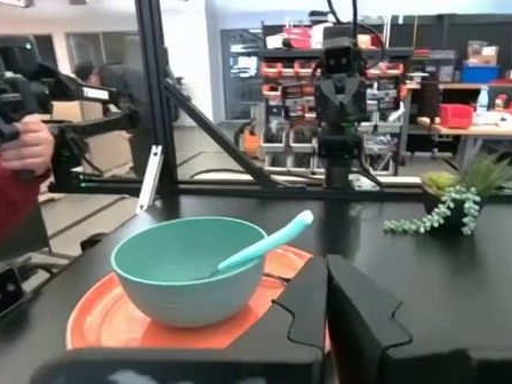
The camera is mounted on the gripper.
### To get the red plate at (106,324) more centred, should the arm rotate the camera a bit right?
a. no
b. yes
a

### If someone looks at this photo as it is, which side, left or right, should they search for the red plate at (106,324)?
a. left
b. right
a

